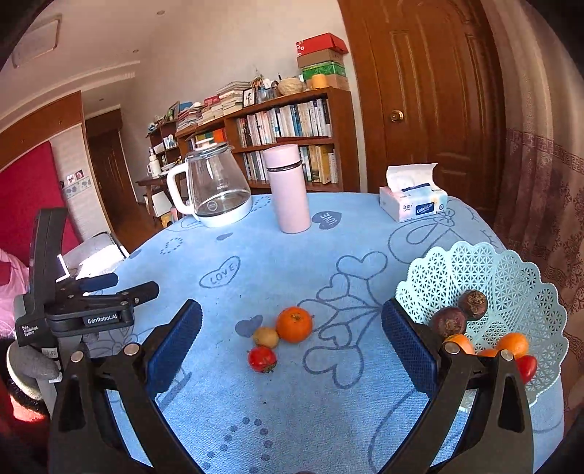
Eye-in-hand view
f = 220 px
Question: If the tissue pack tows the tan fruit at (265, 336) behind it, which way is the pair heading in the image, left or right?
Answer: Right.

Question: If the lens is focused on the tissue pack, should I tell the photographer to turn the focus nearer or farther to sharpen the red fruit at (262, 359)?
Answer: Nearer.

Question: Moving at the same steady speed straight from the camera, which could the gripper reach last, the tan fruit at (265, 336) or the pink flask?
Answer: The pink flask.

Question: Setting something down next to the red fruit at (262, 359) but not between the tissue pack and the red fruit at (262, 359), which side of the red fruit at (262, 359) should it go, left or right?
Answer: Left.

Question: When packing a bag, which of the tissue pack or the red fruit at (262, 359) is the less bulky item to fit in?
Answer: The red fruit.

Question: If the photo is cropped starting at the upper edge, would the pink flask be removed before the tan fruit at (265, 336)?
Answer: Yes.

